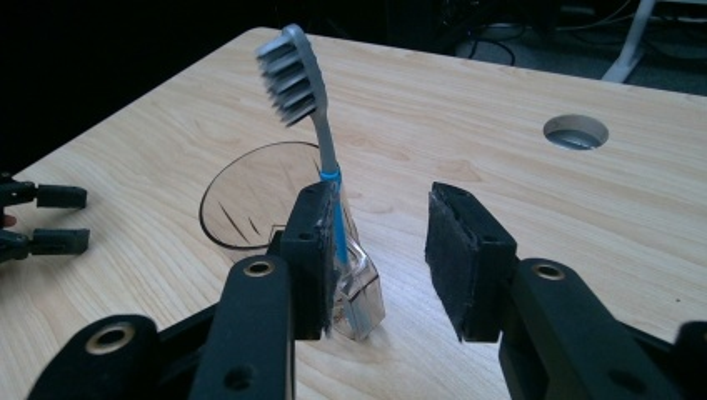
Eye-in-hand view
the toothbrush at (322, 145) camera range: 14cm
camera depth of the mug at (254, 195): 23cm
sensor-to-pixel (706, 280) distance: 21cm
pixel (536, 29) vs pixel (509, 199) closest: Pixel (509, 199)
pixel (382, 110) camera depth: 40cm
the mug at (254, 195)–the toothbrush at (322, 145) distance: 10cm
